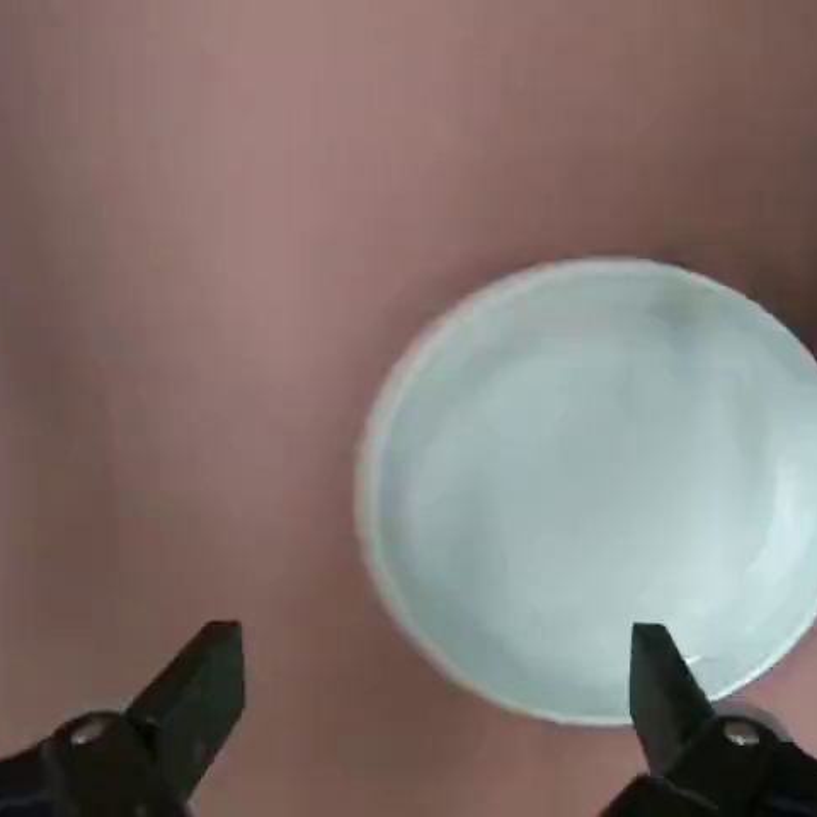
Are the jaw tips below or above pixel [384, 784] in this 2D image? Above.
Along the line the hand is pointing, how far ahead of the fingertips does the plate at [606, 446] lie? Roughly 0.146 m.
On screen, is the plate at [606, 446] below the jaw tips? No.
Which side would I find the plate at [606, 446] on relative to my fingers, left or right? Right.
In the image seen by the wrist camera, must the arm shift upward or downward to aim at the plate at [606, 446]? Up.
